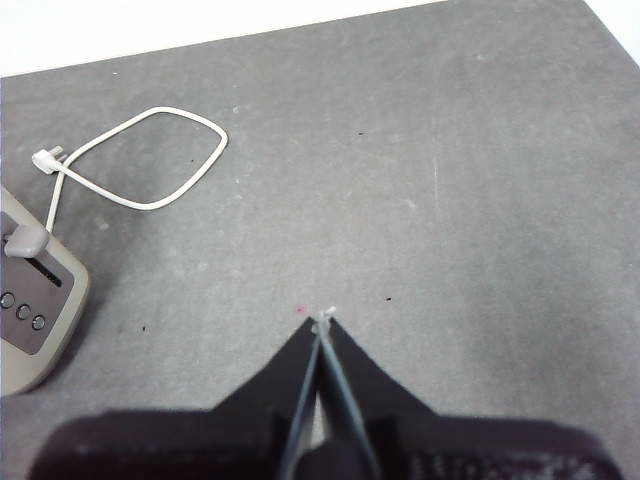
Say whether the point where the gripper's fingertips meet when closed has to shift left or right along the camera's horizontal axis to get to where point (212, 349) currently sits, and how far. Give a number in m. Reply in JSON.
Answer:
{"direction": "left", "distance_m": 0.110}

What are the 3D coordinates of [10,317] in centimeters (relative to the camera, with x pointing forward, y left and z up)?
(36.8, 25.8, -6.4)

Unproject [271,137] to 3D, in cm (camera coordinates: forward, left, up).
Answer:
(59.4, 7.4, 13.3)

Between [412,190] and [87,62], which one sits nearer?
[412,190]

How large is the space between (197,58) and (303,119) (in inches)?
9.64

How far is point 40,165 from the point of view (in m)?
0.593

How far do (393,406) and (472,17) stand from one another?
0.744 meters

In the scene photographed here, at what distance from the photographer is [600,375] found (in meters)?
0.374

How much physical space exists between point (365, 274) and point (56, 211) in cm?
39.6

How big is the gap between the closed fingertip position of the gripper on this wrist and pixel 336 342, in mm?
24

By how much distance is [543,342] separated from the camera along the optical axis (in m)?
0.395

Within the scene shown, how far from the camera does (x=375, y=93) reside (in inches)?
24.37

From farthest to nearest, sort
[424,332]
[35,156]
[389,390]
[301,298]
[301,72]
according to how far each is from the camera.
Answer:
[301,72] > [35,156] > [301,298] > [424,332] > [389,390]

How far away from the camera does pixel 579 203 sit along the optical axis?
0.473 meters

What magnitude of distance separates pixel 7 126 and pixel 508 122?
0.715 metres

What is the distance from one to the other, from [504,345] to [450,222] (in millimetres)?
141

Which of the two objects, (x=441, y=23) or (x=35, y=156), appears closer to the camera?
(x=35, y=156)

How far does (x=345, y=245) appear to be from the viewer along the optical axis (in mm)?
481

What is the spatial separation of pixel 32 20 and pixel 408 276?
27.64 inches

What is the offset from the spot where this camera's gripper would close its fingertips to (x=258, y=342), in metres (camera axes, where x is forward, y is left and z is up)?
(0.295, 0.066, -0.073)

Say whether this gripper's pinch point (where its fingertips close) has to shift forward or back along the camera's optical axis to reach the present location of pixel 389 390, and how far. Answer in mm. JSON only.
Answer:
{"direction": "back", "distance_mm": 45}

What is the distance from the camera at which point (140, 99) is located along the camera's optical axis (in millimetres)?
676

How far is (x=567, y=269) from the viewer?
0.432m

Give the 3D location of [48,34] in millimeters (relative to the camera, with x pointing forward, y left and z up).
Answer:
(718, 445, 326)

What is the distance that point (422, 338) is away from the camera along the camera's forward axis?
411 millimetres

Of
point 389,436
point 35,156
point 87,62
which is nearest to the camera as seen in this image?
point 389,436

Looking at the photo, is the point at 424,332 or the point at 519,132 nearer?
the point at 424,332
